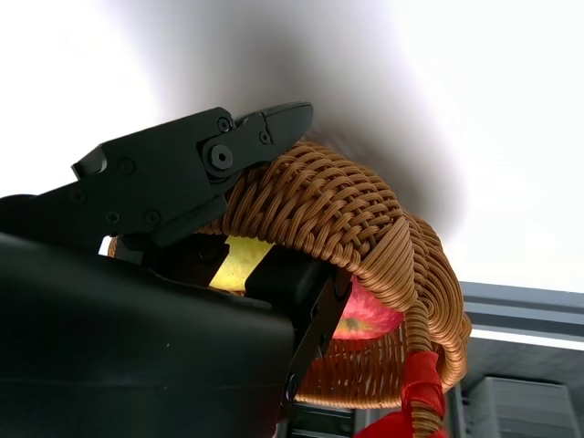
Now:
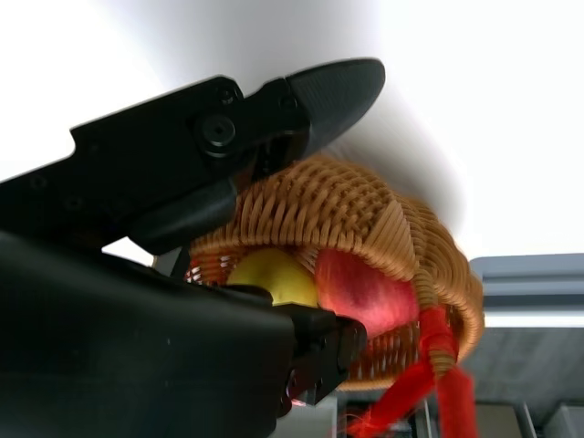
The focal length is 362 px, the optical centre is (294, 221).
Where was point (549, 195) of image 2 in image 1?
[545, 194]
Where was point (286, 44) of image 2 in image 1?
[293, 24]
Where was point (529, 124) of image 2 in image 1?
[537, 126]
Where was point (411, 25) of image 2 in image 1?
[429, 16]
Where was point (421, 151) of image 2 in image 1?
[424, 143]
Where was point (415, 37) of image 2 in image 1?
[432, 30]
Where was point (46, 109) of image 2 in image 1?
[31, 71]
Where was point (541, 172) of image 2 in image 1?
[541, 172]
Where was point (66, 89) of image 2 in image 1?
[52, 52]
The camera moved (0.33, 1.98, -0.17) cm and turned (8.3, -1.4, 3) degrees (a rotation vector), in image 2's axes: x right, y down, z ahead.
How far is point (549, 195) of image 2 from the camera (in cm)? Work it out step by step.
Same point in image 1: (545, 194)
Lens distortion: small
Corrected for the turn = (545, 194) rotated by (-8.3, 1.4, -3) degrees = (557, 233)
Disparity in y = 233 - 195 = 38 px
Pixels from centre = 233 - 221 = 12 px
Depth = (focal length * move down - pixels from centre * move ahead) / disparity = (362 * 1.98 - 12 * (-0.17)) / 38 = (716.76 - (-2.04)) / 38 = 718.8 / 38 = 18.9 cm
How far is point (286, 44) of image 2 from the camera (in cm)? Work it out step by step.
Same point in image 1: (293, 24)
Lens distortion: small
Corrected for the turn = (293, 24) rotated by (-8.3, 1.4, -3) degrees = (293, 87)
Disparity in y = 87 - 44 = 43 px
Pixels from centre = 87 - 221 = -134 px
Depth = (focal length * move down - pixels from centre * move ahead) / disparity = (362 * 1.98 - (-134) * (-0.17)) / 43 = (716.76 - 22.78) / 43 = 693.98 / 43 = 16.1 cm
